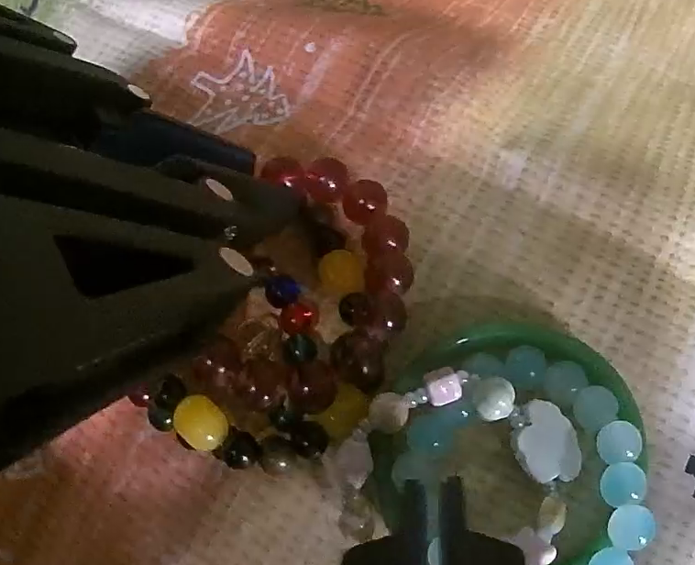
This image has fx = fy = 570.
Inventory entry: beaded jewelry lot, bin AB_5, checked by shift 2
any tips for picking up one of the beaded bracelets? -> Grip gently, don't tug the strand
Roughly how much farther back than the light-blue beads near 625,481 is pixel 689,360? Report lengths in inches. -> 0.9 inches
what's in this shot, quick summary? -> A dark gripper is over a pile of red, dark and yellow beaded bracelets on patterned fabric, with a green bangle and light-blue and pale beaded bracelets nearby.
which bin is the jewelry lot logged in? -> It's logged in bin AB_5.
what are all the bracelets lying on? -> A patterned fabric
